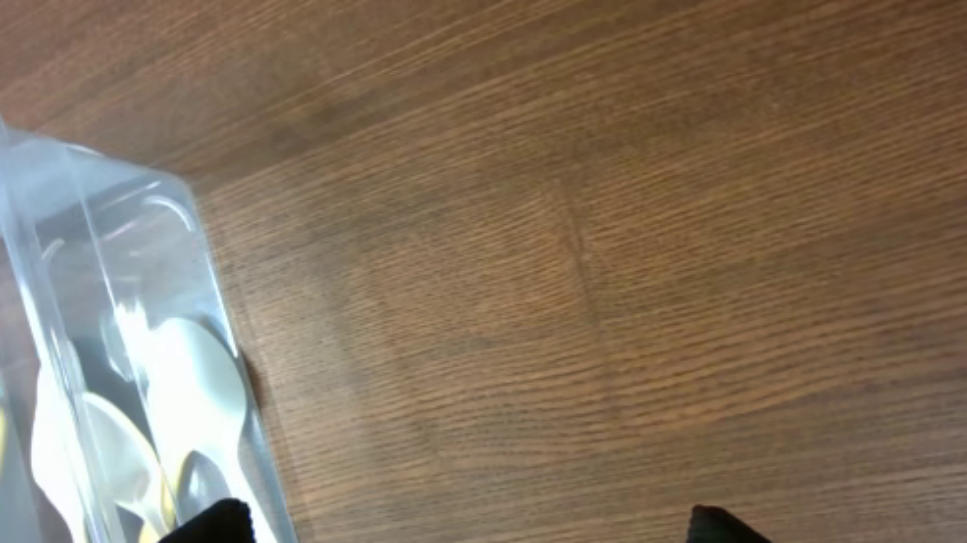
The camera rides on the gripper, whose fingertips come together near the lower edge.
> Can you tell me the distance from the gripper's fingers to the white spoon at pixel (197, 396)?
a) 0.125 meters
b) 0.222 meters
b)
> Can you tell me the distance from the gripper's fingers to the container at pixel (67, 273)?
a) 0.296 meters
b) 0.137 meters
a)
